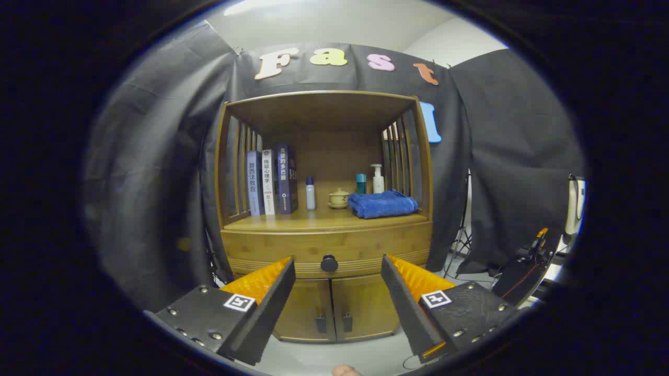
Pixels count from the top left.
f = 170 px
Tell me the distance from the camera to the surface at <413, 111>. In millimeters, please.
413
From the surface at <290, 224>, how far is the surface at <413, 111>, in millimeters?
500
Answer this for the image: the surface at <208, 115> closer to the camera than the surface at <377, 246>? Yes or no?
no
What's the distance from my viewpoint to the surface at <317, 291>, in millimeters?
365
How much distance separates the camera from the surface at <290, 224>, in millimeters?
404
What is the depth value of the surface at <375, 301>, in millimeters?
378
